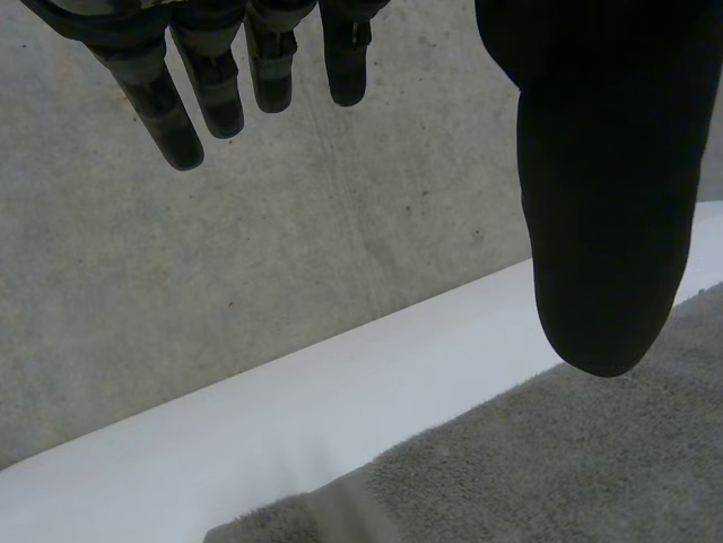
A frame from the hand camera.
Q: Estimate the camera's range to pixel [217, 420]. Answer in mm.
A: 492 millimetres
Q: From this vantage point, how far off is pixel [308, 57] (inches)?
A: 25.5 inches
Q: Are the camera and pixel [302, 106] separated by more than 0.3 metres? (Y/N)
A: Y
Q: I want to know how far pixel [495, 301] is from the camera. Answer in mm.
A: 611 millimetres
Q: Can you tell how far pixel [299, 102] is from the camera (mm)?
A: 648 millimetres
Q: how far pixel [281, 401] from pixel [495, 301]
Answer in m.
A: 0.315 metres
